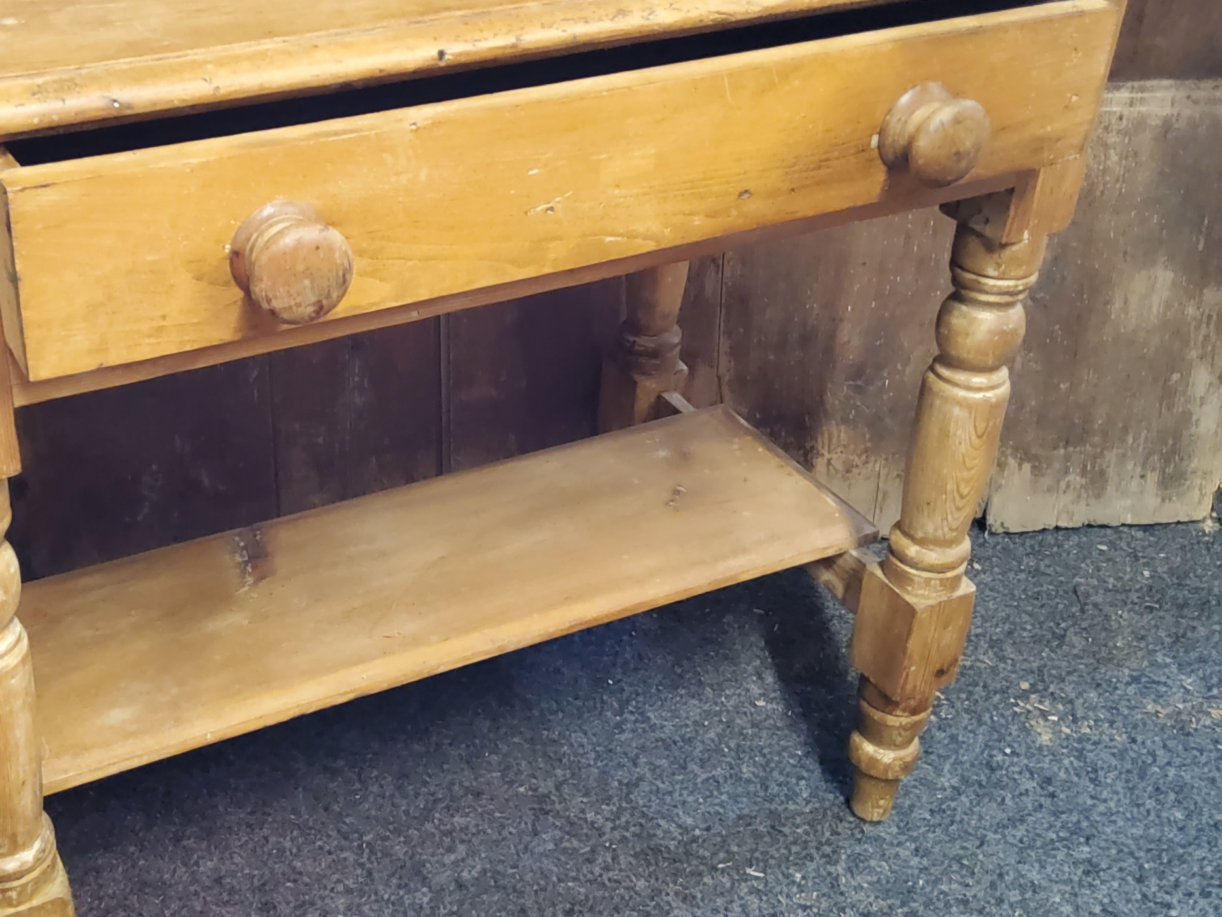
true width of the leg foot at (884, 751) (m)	0.05
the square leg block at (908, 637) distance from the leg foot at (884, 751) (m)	0.11
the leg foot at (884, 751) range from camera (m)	1.76
